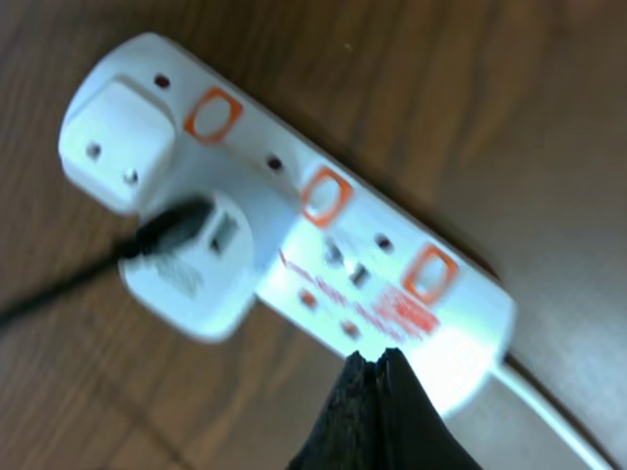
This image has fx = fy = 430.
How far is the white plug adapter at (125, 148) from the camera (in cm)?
16.6
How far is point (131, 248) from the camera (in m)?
0.114
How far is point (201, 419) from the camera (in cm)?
23.3
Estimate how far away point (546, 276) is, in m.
0.193
